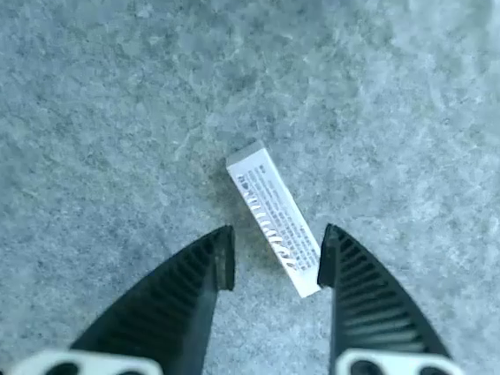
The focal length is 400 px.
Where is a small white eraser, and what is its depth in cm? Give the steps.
Pixel: (271, 214)
Opposite edges: (241, 150), (318, 291)
Size in pixels = √((318 − 241)² + (291 − 150)²) = 161 px
Actual size ≈ 6.1 cm
Depth = focal length × actual size / size in pixels = 400 × 6.1 / 161 = 15.2 cm
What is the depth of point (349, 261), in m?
0.111
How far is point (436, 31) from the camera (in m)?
0.143
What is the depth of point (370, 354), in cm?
7.5
